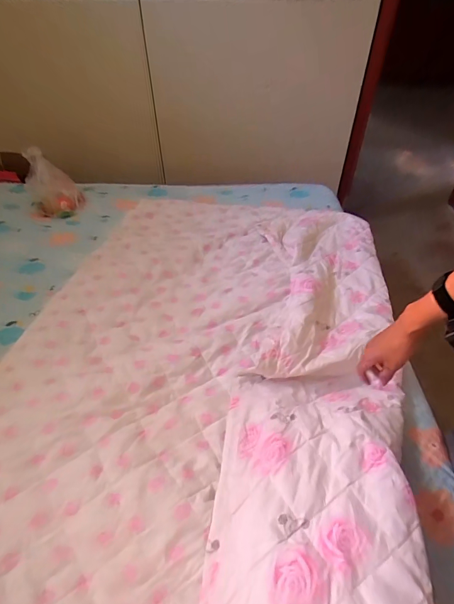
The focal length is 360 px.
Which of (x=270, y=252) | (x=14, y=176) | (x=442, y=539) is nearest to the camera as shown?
(x=442, y=539)

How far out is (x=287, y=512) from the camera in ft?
1.876

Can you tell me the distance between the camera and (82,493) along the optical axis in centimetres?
65.7

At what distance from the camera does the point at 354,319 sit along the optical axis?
93.1 cm

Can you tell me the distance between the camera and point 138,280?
3.534 ft

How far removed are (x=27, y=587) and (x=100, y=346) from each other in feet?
1.587

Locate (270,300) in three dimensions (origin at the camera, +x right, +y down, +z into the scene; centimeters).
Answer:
(12.6, -0.5, 103.8)

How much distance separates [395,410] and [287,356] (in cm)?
25.2

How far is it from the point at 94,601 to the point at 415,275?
2.103 meters

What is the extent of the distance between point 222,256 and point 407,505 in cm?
81.9

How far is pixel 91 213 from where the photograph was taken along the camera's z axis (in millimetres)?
1353

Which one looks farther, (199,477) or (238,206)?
(238,206)

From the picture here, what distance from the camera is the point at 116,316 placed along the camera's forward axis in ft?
3.204

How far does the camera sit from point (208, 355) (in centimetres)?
88.8

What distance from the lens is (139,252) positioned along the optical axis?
116.3 cm

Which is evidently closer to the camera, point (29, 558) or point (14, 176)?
point (29, 558)

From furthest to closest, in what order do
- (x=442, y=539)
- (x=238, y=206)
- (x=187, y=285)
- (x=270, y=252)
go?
1. (x=238, y=206)
2. (x=270, y=252)
3. (x=187, y=285)
4. (x=442, y=539)

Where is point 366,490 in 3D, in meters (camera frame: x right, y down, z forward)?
(0.235, 0.317, 0.599)

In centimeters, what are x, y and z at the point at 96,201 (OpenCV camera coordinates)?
(-52.2, -40.1, 142.0)

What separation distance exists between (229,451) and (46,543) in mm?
349

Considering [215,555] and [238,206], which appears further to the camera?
[238,206]

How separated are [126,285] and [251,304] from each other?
14.81 inches

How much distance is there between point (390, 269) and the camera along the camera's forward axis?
2.107 metres
